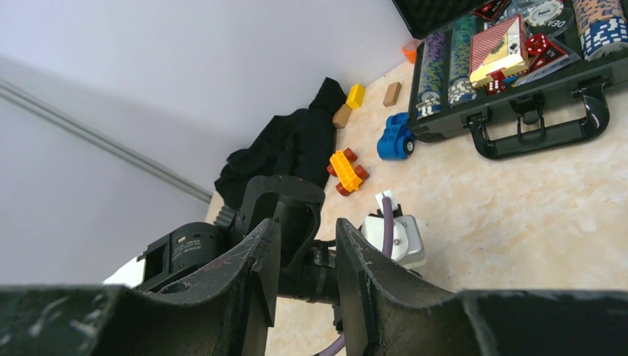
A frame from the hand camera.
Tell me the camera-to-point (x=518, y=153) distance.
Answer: 401 mm
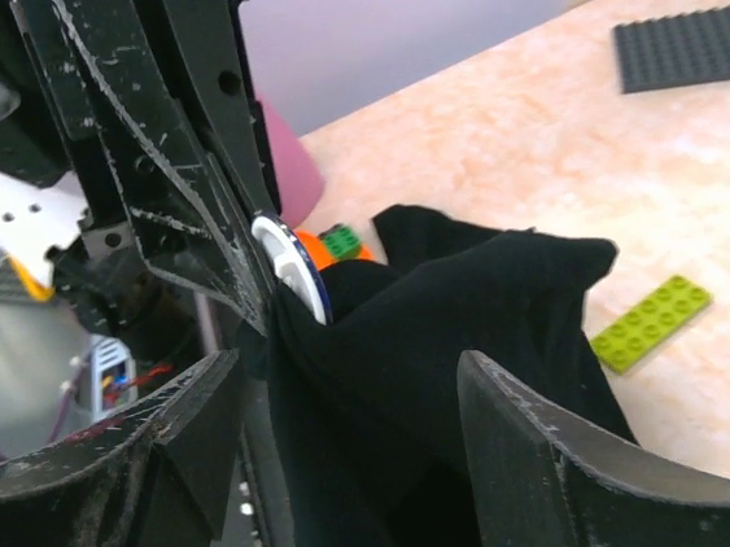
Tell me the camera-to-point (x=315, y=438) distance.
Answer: 149 mm
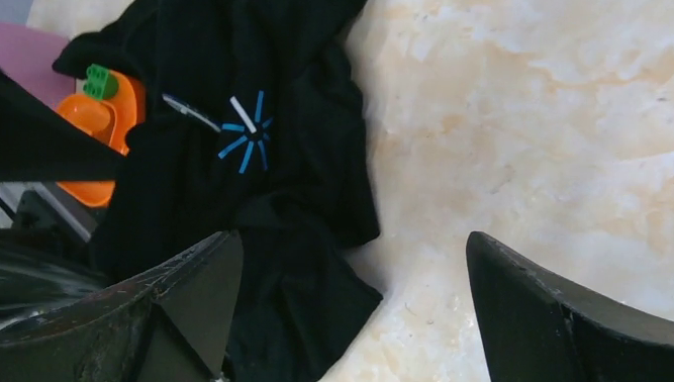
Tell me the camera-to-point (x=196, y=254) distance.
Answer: 120 mm
